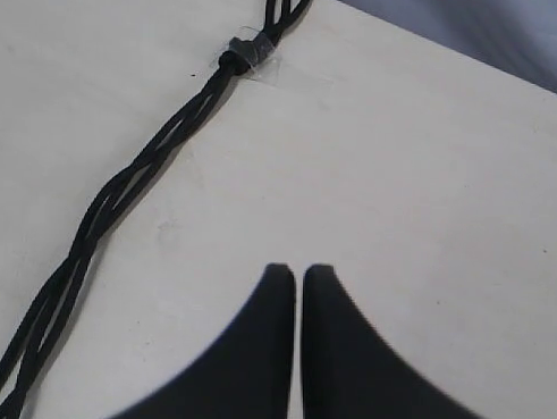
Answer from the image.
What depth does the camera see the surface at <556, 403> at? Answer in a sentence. The distance between the lens and the surface at <556, 403> is 35 centimetres.
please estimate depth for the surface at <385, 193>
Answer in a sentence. The estimated depth of the surface at <385, 193> from the camera is 41 centimetres.
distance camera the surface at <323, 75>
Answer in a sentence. The depth of the surface at <323, 75> is 46 centimetres.
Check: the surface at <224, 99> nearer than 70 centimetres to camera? Yes
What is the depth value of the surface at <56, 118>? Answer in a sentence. Seen from the camera, the surface at <56, 118> lies at a depth of 41 centimetres.
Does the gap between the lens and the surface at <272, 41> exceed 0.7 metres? No
